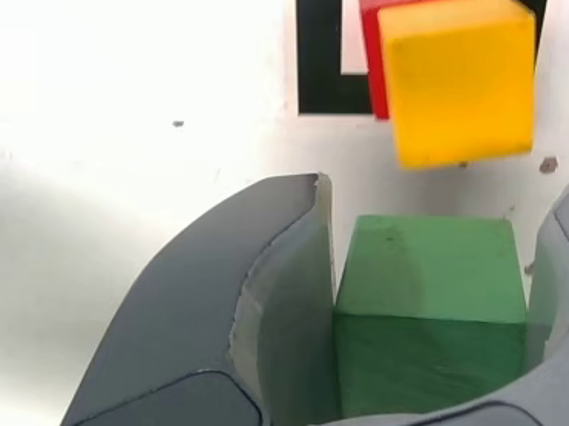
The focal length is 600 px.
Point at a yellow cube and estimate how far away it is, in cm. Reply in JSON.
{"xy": [459, 54], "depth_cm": 16.3}
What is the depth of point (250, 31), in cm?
23.9
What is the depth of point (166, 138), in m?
0.26
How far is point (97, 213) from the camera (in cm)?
28.5
